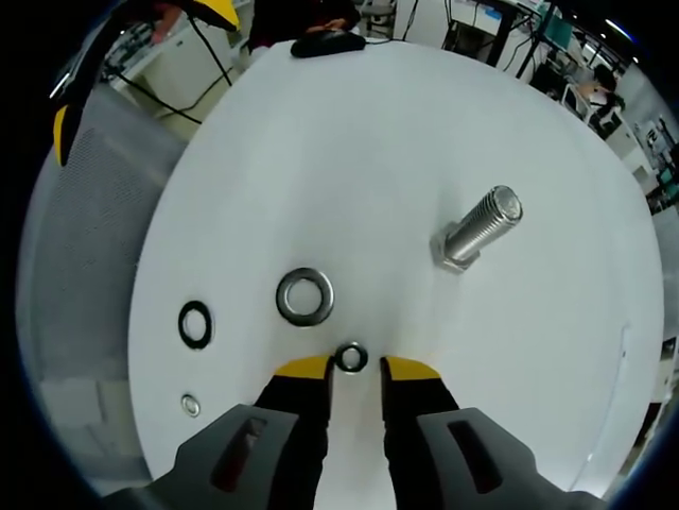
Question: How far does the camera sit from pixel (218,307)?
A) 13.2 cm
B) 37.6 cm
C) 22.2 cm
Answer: A) 13.2 cm

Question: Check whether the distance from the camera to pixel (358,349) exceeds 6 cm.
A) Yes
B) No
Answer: A) Yes

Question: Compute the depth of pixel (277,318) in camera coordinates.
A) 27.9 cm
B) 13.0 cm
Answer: B) 13.0 cm

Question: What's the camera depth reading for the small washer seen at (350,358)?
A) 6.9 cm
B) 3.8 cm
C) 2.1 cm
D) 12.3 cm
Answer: D) 12.3 cm

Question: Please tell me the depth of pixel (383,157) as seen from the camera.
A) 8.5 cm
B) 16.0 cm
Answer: B) 16.0 cm

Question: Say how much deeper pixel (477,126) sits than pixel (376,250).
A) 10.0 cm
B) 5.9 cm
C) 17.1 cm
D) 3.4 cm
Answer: D) 3.4 cm

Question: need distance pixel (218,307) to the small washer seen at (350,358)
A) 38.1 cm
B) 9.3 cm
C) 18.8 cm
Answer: B) 9.3 cm

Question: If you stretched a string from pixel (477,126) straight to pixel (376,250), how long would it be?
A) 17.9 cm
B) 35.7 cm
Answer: A) 17.9 cm

